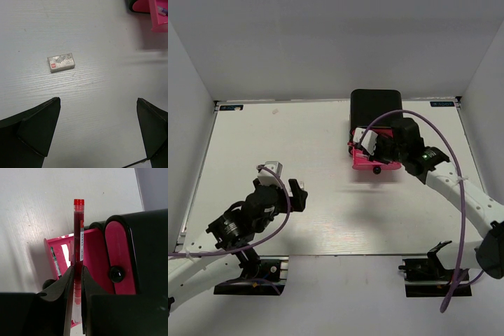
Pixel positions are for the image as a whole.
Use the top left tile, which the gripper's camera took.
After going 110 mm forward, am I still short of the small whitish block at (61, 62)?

yes

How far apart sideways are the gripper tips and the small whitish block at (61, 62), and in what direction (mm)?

left: 85

